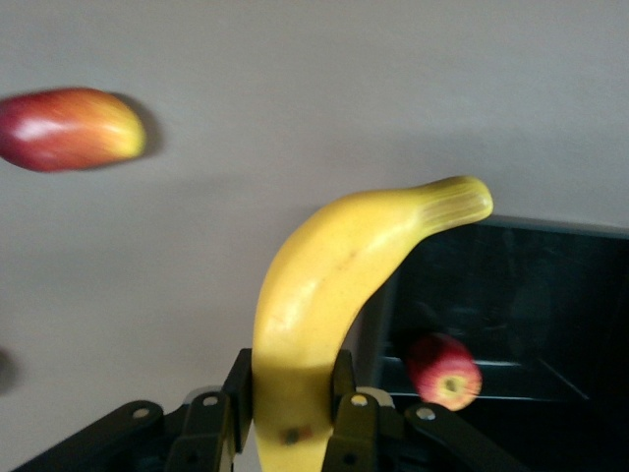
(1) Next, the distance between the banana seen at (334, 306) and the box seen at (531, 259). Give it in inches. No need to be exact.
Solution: 14 in
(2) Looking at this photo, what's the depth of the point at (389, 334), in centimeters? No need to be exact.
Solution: 42 cm
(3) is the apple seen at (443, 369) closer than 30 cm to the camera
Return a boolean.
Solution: false
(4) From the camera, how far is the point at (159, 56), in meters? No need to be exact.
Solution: 0.33 m
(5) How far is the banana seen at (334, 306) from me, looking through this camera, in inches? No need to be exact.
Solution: 5 in
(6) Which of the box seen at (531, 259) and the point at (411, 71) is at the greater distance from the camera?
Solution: the box seen at (531, 259)
